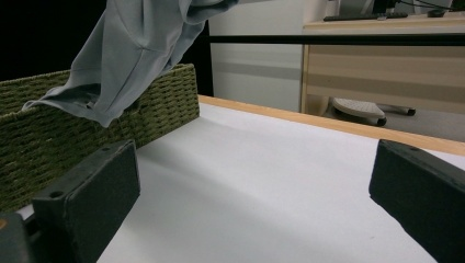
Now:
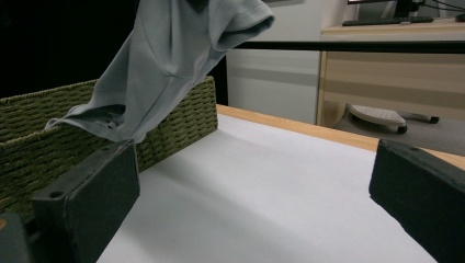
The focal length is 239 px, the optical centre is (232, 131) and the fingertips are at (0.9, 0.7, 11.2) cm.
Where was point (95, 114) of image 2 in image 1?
[74, 95]
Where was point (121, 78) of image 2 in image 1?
[96, 55]
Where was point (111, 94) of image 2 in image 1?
[88, 73]
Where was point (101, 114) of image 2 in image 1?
[80, 95]
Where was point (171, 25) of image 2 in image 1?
[142, 1]
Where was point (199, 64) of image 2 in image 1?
[171, 39]
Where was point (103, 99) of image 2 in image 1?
[80, 78]
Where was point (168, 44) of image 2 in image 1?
[140, 18]
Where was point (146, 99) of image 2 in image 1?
[121, 72]
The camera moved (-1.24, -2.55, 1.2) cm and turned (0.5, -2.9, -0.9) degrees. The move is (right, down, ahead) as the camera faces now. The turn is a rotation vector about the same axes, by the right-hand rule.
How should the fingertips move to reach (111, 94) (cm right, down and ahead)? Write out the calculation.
In image 1: (88, 73)
Lens distortion: small
With the camera's turn undone = (88, 73) rotated by (-0.5, 2.9, 0.9) degrees = (105, 75)
Disparity in y = 75 - 94 = -19 px
Pixels from centre = 75 - 131 = -56 px
Depth = (focal length * move down - pixels from centre * move ahead) / disparity = (239 * (-2.55) - (-56) * 1.2) / (-19) = (-609.45 - (-67.2)) / (-19) = -542.25 / (-19) = 28.5 cm
Right of the camera = (x - centre x) * depth / focal length = (111 - 232) * 28.5 / 239 = -14.4 cm
Down from the camera = (y - centre y) * depth / focal length = (94 - 131) * 28.5 / 239 = -4.4 cm
From the fingertips = (right, down, depth) - fingertips = (-14.4, -4.4, 28.5) - (0.9, 0.7, 11.2) = (-15.3, -5.1, 17.3) cm
If I closed now, would that point be between the fingertips? no
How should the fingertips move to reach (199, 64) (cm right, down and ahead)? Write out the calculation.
In image 1: (171, 39)
Lens distortion: small
With the camera's turn undone = (171, 39) rotated by (-0.5, 2.9, 0.9) degrees = (185, 42)
Disparity in y = 42 - 64 = -22 px
Pixels from centre = 42 - 131 = -89 px
Depth = (focal length * move down - pixels from centre * move ahead) / disparity = (239 * (-2.55) - (-89) * 1.2) / (-22) = (-609.45 - (-106.8)) / (-22) = -502.65 / (-22) = 22.8 cm
Right of the camera = (x - centre x) * depth / focal length = (199 - 232) * 22.8 / 239 = -3.1 cm
Down from the camera = (y - centre y) * depth / focal length = (64 - 131) * 22.8 / 239 = -6.4 cm
From the fingertips = (right, down, depth) - fingertips = (-3.1, -6.4, 22.8) - (0.9, 0.7, 11.2) = (-4.0, -7.1, 11.6) cm
If I closed now, would that point be between the fingertips? no
